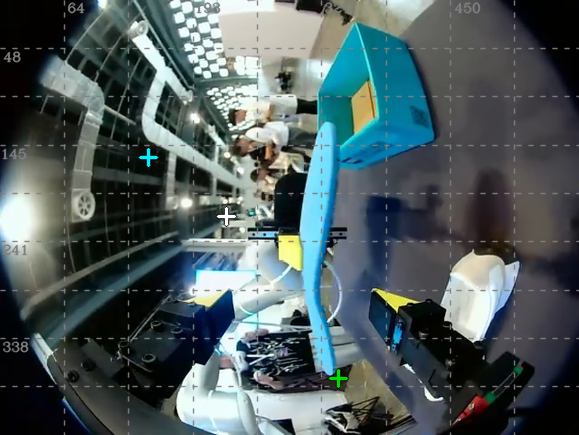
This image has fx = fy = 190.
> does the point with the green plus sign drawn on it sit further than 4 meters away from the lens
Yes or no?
No
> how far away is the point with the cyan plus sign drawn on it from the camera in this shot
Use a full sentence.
The distance between the camera and the point with the cyan plus sign drawn on it comes out to 3.70 meters.
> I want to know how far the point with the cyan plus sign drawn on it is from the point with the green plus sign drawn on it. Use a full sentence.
The distance of the point with the cyan plus sign drawn on it from the point with the green plus sign drawn on it is about 6.51 meters.
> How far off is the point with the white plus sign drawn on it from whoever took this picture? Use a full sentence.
Seen from the camera, the point with the white plus sign drawn on it lies at a depth of 6.88 meters.
